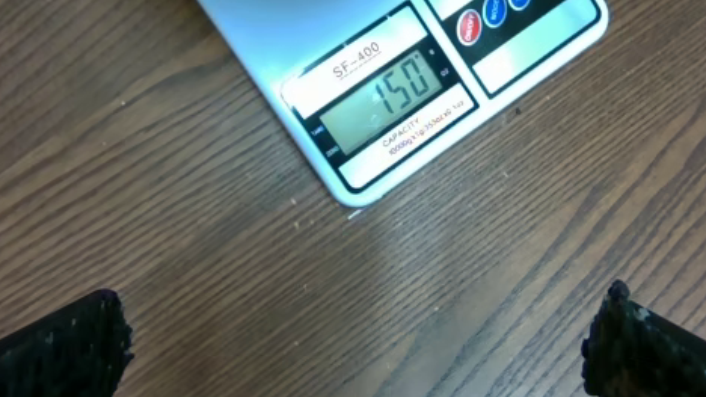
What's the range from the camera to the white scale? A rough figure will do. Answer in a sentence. The picture puts the white scale at a depth of 8 inches.
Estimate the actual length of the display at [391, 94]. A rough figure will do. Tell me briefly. The estimated length of the display at [391, 94] is 2 inches.
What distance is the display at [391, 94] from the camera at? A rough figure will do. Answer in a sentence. The estimated depth of the display at [391, 94] from the camera is 8 inches.
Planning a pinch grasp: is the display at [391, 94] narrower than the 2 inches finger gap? yes
